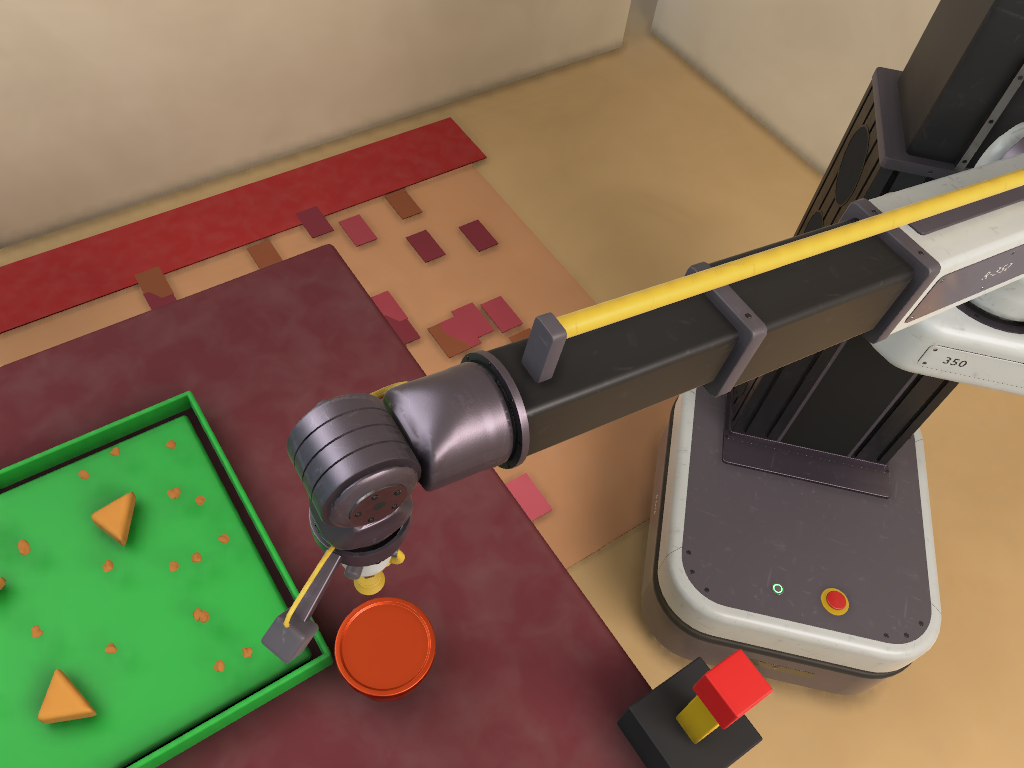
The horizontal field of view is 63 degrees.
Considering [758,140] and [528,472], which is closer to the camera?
[528,472]

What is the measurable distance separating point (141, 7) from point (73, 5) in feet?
0.45

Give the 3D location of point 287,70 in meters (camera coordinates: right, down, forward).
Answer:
(-0.569, -0.795, 2.127)

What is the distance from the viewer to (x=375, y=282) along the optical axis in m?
2.08

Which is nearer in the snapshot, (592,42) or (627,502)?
(627,502)

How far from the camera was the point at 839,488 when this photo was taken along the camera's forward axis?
155.7 cm

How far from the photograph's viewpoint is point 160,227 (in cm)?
211.0

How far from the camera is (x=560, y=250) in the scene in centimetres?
220.2

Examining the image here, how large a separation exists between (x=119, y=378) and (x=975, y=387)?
1920 mm

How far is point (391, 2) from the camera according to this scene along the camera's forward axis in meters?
2.15

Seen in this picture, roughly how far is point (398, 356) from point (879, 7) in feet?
5.76

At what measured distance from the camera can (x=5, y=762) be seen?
745 millimetres

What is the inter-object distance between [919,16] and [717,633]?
5.185ft

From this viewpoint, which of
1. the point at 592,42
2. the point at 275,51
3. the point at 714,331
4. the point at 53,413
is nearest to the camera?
the point at 714,331

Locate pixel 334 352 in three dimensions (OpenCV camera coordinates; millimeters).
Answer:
(-223, -40, 1055)

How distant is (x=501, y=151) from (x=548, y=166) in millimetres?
144

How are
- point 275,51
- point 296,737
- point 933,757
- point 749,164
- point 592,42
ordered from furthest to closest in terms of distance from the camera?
point 592,42, point 749,164, point 275,51, point 933,757, point 296,737

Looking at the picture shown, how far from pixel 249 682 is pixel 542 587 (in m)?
0.31

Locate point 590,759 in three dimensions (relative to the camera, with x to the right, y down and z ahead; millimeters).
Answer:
(75, 359, 803)

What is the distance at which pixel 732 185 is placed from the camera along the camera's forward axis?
7.924 ft

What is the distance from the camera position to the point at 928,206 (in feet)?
2.31

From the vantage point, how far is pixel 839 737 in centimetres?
154.1

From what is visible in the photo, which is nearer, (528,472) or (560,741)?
(560,741)
